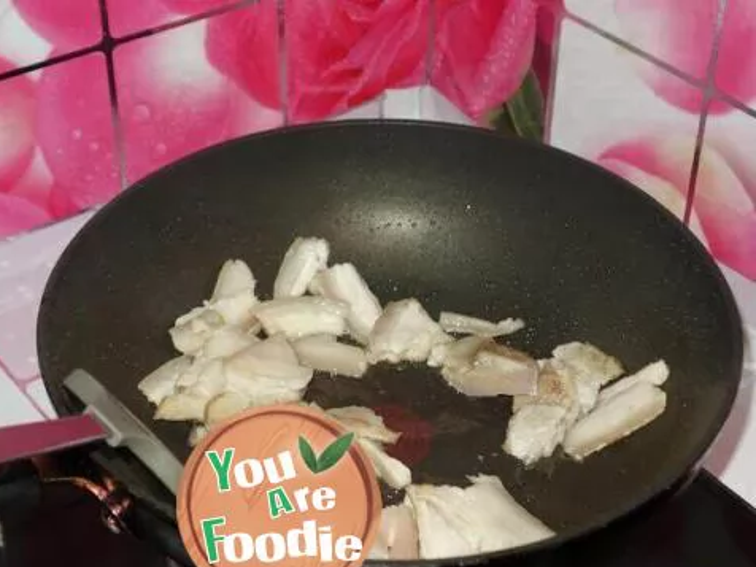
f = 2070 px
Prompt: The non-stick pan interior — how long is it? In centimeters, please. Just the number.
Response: 31.5

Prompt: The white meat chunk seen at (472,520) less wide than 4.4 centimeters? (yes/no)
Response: yes

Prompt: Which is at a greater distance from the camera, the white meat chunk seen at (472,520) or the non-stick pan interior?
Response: non-stick pan interior

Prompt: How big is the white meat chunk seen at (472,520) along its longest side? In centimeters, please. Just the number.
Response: 5.7

